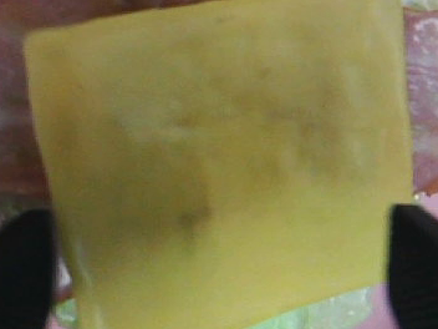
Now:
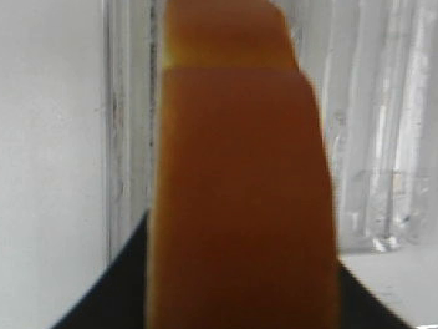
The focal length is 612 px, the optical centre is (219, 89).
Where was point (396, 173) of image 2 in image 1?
out of view
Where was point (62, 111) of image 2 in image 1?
out of view
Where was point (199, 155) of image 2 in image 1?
moved
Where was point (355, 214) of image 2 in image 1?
out of view
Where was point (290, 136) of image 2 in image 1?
moved
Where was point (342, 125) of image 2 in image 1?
out of view
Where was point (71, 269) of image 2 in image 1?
out of view
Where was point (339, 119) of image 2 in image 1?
out of view
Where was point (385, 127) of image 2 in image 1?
out of view
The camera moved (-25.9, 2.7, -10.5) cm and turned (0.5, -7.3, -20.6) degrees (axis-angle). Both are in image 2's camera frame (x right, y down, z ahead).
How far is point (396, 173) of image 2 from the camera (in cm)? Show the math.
In image 1: out of view, so can't triangulate
Estimated depth ≈ 25.5 cm
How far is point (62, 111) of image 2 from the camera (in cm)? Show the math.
In image 1: out of view, so can't triangulate
Estimated depth ≈ 22.6 cm
